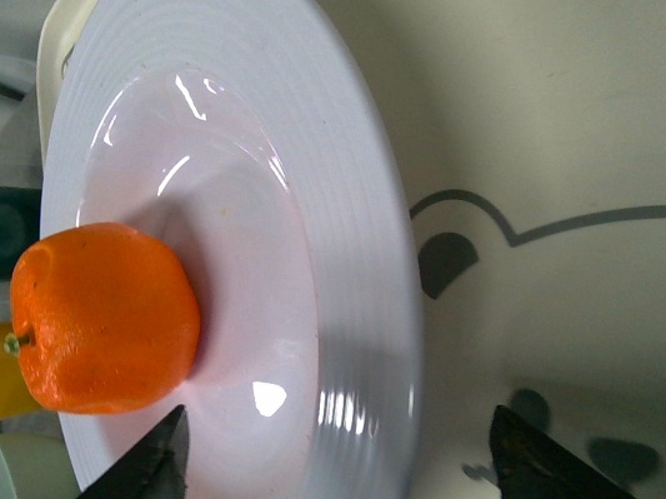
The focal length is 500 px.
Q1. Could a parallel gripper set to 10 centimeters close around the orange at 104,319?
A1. Yes.

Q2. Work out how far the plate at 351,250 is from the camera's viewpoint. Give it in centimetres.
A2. Close to 10.1 centimeters.

